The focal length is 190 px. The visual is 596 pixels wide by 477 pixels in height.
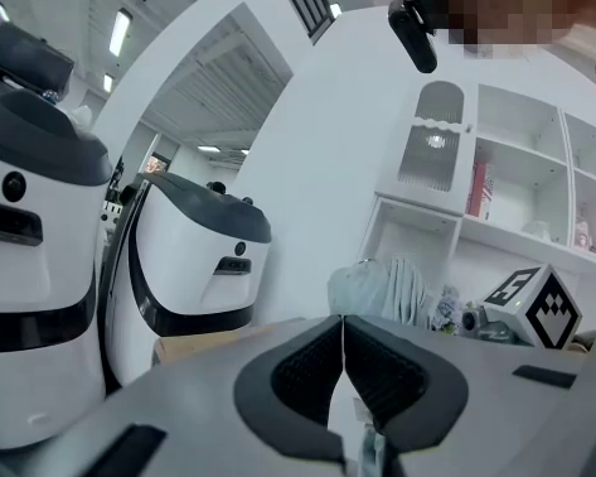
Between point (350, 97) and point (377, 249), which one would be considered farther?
point (350, 97)

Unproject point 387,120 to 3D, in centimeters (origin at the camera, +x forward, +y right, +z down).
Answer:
(84.6, 46.8, -65.0)

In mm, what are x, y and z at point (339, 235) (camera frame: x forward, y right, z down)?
(891, 197, -14)

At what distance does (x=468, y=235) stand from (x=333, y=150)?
31.97 inches

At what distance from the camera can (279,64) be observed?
4.410 feet

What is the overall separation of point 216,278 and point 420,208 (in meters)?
0.711

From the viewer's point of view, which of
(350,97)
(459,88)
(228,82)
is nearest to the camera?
(459,88)

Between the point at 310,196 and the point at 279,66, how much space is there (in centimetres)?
138.3

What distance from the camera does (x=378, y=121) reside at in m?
0.875

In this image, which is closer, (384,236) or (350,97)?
(384,236)

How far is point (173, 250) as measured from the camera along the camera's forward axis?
54.3cm

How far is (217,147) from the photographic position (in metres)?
4.872

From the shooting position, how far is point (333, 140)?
101.4 cm

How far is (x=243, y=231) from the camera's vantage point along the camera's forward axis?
2.263ft

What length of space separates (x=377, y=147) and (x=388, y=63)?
29.71 inches

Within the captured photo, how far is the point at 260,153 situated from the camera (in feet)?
4.423

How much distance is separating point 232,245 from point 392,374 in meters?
0.654

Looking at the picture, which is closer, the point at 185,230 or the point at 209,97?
the point at 185,230

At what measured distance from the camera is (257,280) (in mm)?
836

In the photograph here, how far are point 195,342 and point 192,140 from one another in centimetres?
613.7

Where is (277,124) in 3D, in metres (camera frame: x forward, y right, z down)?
(1.323, -0.181, -0.862)

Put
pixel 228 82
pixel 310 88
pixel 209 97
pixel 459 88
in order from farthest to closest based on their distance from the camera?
pixel 209 97 → pixel 228 82 → pixel 310 88 → pixel 459 88

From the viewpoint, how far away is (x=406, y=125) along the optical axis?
1.813 feet
